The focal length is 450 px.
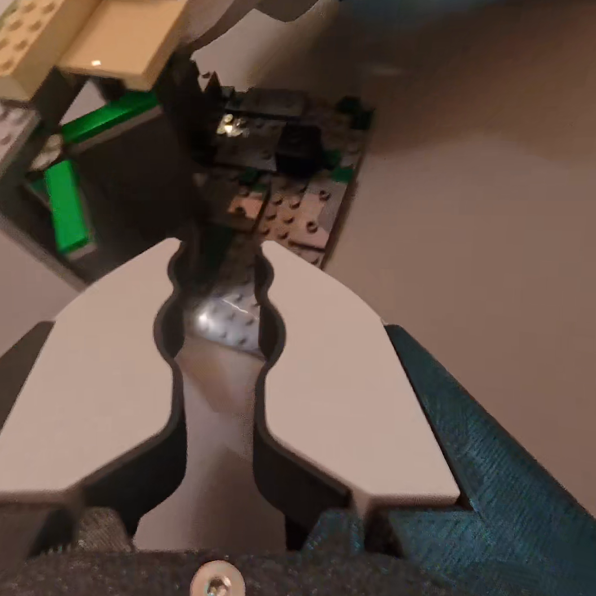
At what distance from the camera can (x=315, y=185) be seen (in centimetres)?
19.8

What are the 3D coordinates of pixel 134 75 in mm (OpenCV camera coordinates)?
(-49, -65, 123)

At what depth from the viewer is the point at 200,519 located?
0.15 m

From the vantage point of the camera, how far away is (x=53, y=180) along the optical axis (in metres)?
0.12

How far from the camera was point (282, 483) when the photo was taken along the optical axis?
7.4cm

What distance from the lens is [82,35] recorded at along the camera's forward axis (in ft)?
0.43

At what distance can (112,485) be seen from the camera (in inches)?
2.45

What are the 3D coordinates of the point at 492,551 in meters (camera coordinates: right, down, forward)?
(0.023, 0.031, 0.063)

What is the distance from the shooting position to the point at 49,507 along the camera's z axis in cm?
5.8

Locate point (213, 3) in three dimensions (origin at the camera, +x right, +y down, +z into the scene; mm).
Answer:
(-34, -112, 164)

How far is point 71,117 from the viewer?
0.24 metres

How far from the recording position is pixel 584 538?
0.220 feet
